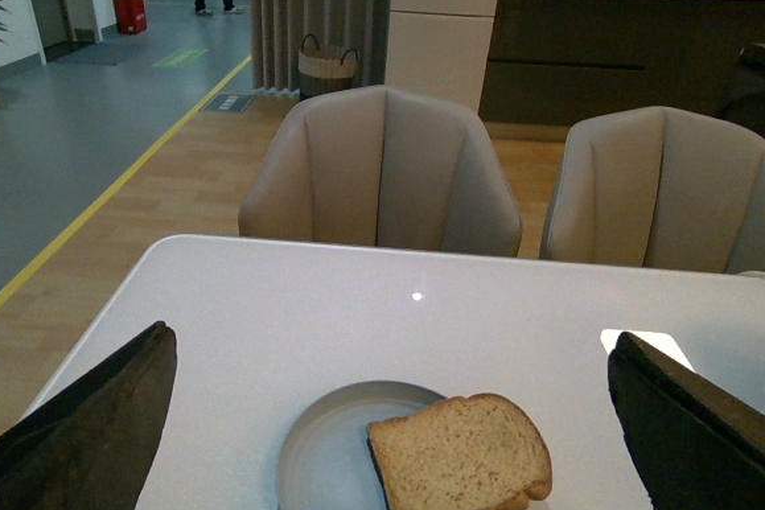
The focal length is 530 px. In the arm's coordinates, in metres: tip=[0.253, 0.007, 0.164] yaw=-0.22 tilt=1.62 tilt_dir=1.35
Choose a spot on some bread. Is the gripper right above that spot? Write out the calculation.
Bread: pixel (461, 461)
Spot straight below the gripper: below the image
Error right in the image ≈ 0.101 m
Error up in the image ≈ 0.217 m
Image right, in the arm's axes = (cos(yaw), sin(yaw)) = (cos(-0.22), sin(-0.22)) = (0.976, -0.218)
Image up, in the arm's axes = (-sin(yaw), cos(yaw)) = (0.218, 0.976)
Move = error right × image right + error up × image up = 0.101 × (0.976, -0.218) + 0.217 × (0.218, 0.976) = (0.146, 0.190) m
Goal = tip + move = (0.253, 0.007) + (0.146, 0.190) = (0.399, 0.197) m
Distance to move = √(0.146² + 0.190²) = 0.240 m
Lined up (within 0.02 m)? 0.240 ≥ 0.02, so no
